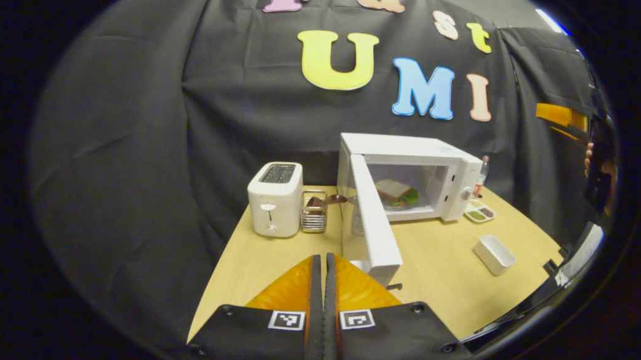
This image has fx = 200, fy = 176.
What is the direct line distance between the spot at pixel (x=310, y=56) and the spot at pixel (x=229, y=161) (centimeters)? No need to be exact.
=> 61 centimeters
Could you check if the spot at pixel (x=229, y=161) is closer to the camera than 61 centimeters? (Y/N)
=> N
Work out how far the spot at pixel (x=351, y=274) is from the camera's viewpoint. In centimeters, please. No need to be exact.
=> 11 centimeters
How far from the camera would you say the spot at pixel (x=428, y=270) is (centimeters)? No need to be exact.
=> 41 centimeters
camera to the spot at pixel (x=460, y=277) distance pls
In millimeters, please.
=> 361 millimeters
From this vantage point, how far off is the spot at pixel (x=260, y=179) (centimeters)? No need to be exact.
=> 53 centimeters
